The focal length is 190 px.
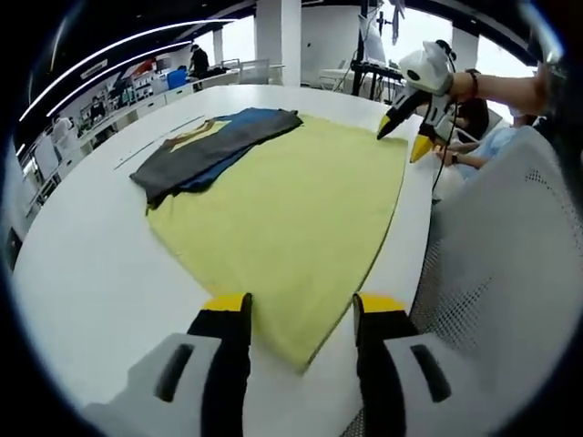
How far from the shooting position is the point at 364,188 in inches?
8.54

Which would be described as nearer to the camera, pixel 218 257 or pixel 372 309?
pixel 372 309

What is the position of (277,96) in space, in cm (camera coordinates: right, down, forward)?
(-7.6, -40.2, 56.4)

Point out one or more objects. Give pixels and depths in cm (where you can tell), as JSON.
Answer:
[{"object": "person", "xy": [469, 137]}, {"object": "large yellow sheet", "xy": [291, 209], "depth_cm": 19.2}, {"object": "round white table", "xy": [91, 273]}]

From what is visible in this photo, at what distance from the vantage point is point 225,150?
0.897 ft

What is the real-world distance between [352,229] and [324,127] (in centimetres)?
25.0

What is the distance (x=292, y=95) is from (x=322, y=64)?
472.9 centimetres

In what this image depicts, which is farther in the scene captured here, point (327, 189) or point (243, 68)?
point (243, 68)

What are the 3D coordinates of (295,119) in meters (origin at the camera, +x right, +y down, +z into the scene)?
(-0.008, -0.188, 0.352)

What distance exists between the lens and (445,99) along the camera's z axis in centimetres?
19.5

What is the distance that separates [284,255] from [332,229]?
0.164 ft

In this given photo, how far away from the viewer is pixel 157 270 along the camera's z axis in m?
0.138

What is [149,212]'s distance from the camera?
187 millimetres

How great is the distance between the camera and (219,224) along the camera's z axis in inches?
6.99

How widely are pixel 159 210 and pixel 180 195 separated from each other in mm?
34

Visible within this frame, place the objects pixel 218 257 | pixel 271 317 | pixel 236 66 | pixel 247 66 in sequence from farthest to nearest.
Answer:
pixel 236 66 → pixel 247 66 → pixel 218 257 → pixel 271 317

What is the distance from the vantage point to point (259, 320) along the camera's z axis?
11.9 centimetres

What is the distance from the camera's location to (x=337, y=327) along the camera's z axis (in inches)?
4.53
